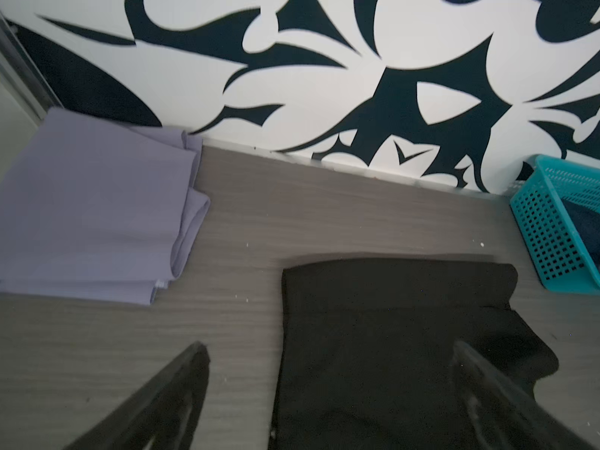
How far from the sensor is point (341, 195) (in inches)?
17.90

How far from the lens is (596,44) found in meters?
0.30

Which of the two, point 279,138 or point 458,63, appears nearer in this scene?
point 458,63

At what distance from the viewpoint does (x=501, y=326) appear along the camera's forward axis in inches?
15.03

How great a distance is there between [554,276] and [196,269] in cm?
61.6

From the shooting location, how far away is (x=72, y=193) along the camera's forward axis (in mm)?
321

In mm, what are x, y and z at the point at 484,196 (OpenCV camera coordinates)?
(423, -61, 538)

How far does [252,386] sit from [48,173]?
1.108ft

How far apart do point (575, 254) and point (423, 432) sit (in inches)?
14.75

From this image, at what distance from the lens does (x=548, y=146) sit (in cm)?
44.8

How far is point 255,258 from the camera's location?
0.37 m

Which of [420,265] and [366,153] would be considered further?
[366,153]

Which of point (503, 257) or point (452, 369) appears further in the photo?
point (503, 257)

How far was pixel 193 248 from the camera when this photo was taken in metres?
0.36

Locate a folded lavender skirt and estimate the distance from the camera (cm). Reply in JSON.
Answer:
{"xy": [80, 210], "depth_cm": 31.2}

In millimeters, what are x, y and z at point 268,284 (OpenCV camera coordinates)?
(-42, 77, 359)

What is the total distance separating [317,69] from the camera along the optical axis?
354 mm

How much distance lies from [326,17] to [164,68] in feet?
0.76
